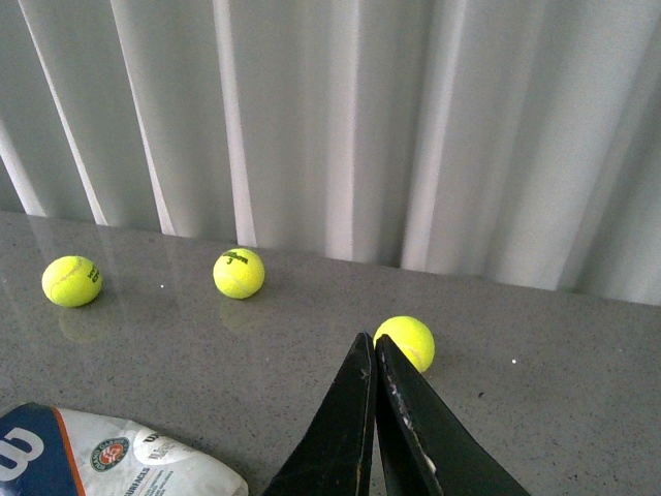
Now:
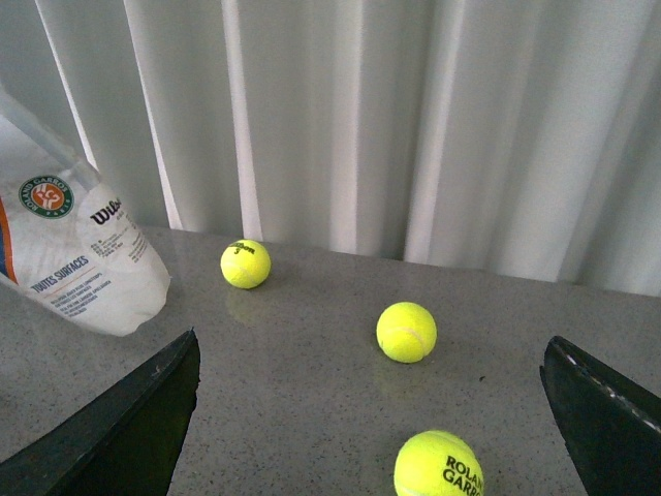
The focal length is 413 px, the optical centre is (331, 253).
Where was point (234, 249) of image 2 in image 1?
[227, 259]
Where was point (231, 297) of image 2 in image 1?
[224, 307]
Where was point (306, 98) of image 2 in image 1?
[301, 102]
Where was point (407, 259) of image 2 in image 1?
[404, 267]
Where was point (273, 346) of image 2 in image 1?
[266, 361]
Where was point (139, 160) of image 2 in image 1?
[130, 163]
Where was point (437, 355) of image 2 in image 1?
[435, 370]
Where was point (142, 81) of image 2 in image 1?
[130, 83]
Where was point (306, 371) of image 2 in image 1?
[300, 387]
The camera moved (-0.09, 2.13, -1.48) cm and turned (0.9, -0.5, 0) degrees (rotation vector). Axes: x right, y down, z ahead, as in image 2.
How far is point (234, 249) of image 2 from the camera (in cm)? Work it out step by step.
Match in image 1: (227, 259)
Lens distortion: small
With the camera's turn undone = (227, 259) rotated by (-0.9, 0.5, 0) degrees = (231, 265)
Disparity in y = 265 − 249 = 16 px
Pixels from centre = 265 − 253 = 12 px
Depth = (focal length × move down − pixels from centre × move ahead) / disparity = (413 × 2.13 − 12 × (-1.48)) / 16 = (879.69 − (-17.76)) / 16 = 897.45 / 16 = 56.1 cm
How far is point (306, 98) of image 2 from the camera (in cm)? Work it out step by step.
Match in image 1: (301, 102)
Lens distortion: small
With the camera's turn undone = (301, 102) rotated by (-0.9, 0.5, 0) degrees = (305, 109)
Disparity in y = 109 − 98 = 11 px
Pixels from centre = 109 − 253 = -144 px
Depth = (focal length × move down − pixels from centre × move ahead) / disparity = (413 × 2.13 − (-144) × (-1.48)) / 11 = (879.69 − 213.12) / 11 = 666.57 / 11 = 60.6 cm
